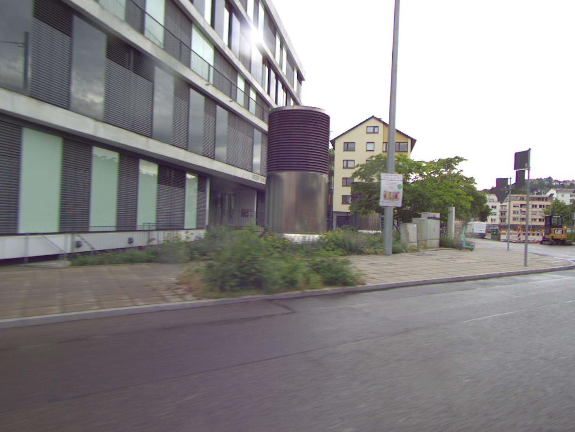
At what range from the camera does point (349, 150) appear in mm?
62598

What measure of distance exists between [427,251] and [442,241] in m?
4.11

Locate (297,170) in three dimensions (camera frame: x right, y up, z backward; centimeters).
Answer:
(40, 166, -1488)

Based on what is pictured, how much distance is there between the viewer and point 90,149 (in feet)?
43.2

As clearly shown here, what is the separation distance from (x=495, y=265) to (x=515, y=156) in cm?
399

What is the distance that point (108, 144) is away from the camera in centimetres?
1405

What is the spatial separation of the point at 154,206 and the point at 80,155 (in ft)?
15.7

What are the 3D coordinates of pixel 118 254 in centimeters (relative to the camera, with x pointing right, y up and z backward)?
(-459, -101, -1053)

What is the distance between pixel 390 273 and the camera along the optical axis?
968 cm

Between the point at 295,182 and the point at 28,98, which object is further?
the point at 295,182

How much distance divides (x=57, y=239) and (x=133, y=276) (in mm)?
4819

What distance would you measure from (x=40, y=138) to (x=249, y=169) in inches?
574

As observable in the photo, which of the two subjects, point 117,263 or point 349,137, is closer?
point 117,263

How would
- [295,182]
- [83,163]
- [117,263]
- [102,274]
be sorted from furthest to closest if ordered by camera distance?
[295,182] > [83,163] > [117,263] > [102,274]

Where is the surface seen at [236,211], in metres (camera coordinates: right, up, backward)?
(-4.10, 0.37, -31.44)

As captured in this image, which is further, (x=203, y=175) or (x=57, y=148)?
(x=203, y=175)

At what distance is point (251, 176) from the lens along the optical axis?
25.5m

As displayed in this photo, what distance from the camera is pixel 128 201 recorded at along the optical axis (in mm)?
15249

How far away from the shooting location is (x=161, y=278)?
819 centimetres

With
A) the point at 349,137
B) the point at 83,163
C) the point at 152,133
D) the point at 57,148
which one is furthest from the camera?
the point at 349,137

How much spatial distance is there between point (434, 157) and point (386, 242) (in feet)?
40.0

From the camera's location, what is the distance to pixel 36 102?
1046cm

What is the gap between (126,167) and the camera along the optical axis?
15176 mm
